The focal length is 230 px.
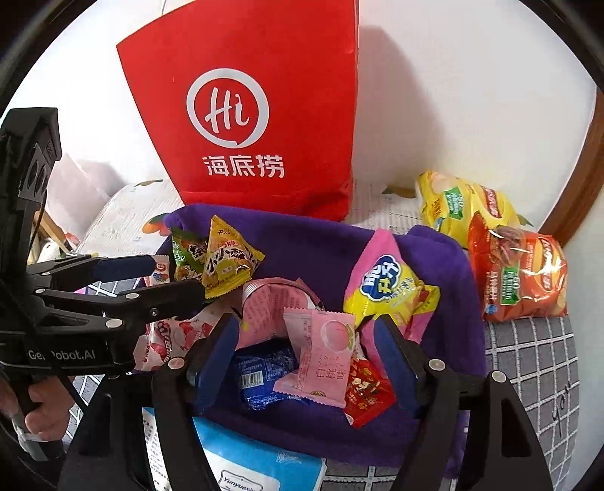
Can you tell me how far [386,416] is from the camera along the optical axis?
0.150 m

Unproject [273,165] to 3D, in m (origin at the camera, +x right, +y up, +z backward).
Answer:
(-0.033, 0.090, -0.213)

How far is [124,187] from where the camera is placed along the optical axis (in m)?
0.394

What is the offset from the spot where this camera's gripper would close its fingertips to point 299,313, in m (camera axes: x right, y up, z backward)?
(-0.007, -0.004, -0.036)

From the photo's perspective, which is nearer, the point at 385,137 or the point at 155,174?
the point at 385,137

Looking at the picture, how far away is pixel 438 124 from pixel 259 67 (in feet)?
0.816

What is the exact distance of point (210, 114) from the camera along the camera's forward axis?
0.171m

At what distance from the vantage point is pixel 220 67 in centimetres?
13.2

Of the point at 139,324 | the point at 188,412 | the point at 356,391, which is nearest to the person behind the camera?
the point at 188,412

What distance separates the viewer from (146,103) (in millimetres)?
158

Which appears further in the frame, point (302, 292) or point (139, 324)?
point (302, 292)

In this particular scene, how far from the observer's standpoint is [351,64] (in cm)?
12.5

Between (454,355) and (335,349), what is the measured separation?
0.358 feet

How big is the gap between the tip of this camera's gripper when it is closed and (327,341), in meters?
0.036

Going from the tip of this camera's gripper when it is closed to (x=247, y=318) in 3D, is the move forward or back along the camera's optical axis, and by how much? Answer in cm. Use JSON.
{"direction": "forward", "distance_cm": 2.8}

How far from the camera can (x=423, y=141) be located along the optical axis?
273 mm

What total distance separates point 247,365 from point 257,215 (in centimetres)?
15.9

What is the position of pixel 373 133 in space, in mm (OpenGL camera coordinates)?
(93, 172, -280)

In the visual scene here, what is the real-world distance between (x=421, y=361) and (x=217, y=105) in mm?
231

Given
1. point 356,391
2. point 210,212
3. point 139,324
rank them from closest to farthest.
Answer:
point 139,324 → point 356,391 → point 210,212

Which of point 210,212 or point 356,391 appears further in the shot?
point 210,212

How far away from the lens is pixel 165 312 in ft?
0.329

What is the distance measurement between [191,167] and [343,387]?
10.57 inches

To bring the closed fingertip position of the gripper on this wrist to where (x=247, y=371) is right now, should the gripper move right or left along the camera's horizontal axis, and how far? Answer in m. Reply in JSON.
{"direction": "left", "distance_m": 0.051}

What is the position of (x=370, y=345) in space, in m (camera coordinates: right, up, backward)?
(0.047, -0.066, -0.160)

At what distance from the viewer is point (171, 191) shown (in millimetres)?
360

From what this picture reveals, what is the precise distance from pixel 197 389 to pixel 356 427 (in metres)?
0.150
